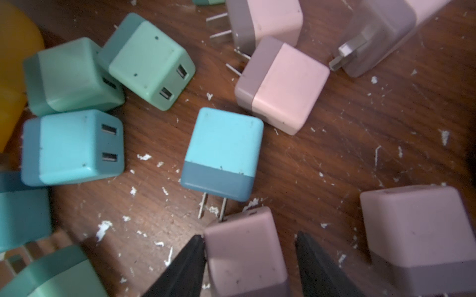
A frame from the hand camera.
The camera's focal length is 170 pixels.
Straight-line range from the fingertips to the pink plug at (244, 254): 0.3 inches.
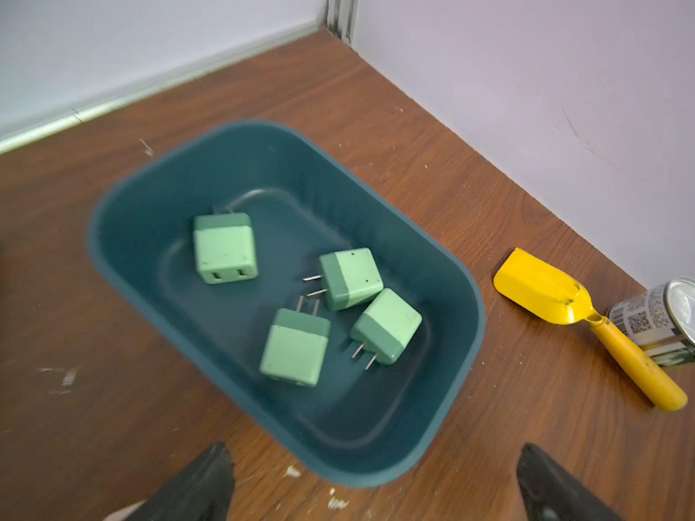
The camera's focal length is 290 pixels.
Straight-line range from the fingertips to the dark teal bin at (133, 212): 8.2 inches.
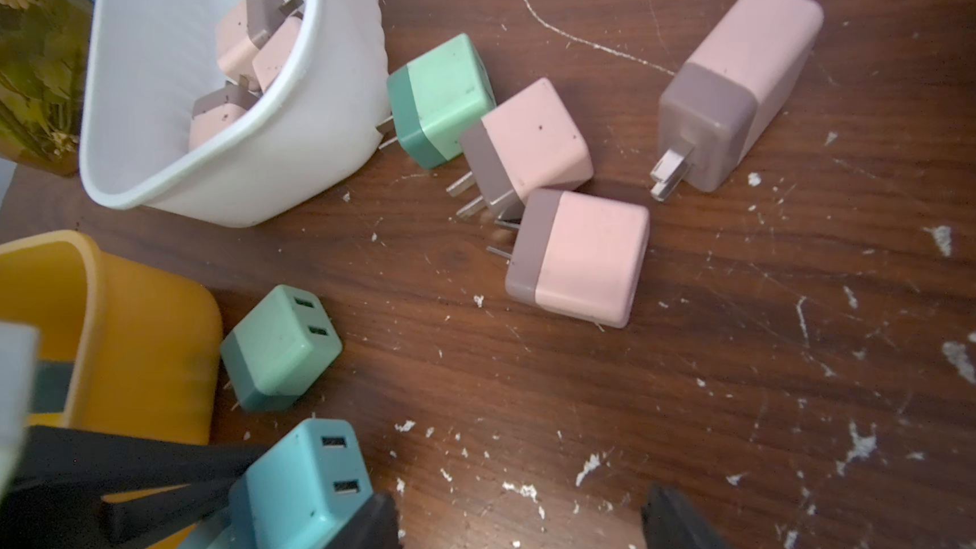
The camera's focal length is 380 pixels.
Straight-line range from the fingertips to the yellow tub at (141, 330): 8.2 inches.
